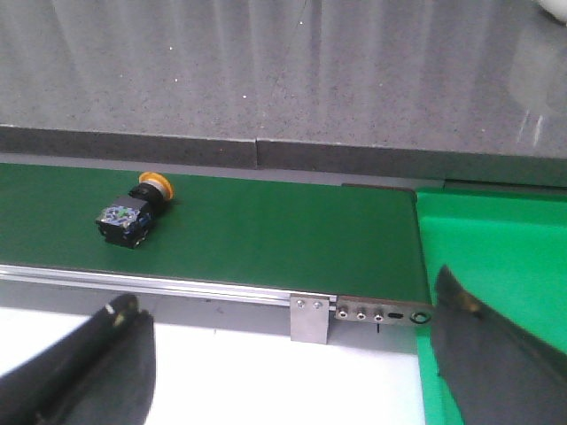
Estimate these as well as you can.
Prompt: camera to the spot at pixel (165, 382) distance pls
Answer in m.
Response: 0.382 m.

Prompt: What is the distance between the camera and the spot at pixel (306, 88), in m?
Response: 0.618 m.

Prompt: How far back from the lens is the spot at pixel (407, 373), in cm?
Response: 38.4 cm.

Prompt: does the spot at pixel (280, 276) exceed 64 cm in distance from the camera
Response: No.

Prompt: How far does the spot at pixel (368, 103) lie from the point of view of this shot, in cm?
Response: 57.7 cm.

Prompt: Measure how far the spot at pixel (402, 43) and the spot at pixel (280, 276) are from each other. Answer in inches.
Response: 21.3 in.

